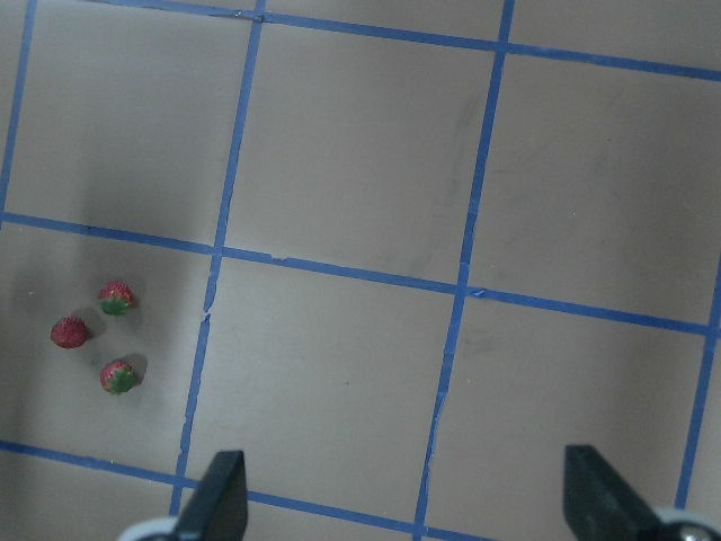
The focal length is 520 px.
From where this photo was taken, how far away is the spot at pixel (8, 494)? About 55.0 cm from the camera.
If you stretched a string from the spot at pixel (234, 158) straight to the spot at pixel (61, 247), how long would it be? Close to 20.4 cm.
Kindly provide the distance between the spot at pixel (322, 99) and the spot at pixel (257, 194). Somewhere around 11.3 cm.
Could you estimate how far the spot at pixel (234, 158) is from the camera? The spot at pixel (234, 158) sits about 52.2 cm away.
